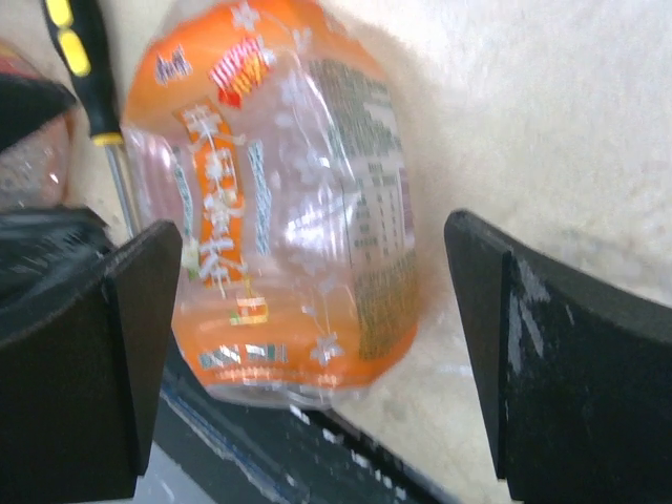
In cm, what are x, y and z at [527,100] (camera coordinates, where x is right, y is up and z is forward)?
(8.1, 6.5, 20.0)

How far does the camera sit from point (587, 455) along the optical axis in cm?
7.2

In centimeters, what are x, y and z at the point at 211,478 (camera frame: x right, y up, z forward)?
(-7.1, -12.8, 25.1)

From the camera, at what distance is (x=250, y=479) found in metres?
0.24

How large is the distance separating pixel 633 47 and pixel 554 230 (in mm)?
76

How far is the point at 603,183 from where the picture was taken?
0.18 meters

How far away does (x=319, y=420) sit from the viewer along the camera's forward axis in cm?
22.6

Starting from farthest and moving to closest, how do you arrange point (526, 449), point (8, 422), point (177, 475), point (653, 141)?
point (177, 475) > point (653, 141) > point (526, 449) > point (8, 422)

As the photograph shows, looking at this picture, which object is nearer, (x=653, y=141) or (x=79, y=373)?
(x=79, y=373)

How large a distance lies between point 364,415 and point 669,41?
196 mm

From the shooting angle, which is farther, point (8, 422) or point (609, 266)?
point (609, 266)

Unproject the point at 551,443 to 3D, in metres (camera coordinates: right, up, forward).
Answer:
(0.038, -0.034, 0.083)

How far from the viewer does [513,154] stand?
0.657ft

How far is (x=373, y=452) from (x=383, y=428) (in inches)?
0.48

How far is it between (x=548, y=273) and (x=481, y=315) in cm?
2.7

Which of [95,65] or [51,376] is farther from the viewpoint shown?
[95,65]

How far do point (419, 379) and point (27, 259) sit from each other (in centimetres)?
20.6

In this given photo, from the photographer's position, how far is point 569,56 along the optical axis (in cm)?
19.4

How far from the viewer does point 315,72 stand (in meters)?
0.15

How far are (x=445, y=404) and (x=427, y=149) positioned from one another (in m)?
0.12

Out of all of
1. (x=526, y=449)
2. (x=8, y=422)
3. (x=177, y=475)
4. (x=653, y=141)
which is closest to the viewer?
(x=8, y=422)

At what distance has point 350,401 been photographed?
0.22m

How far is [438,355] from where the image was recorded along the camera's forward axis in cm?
20.4
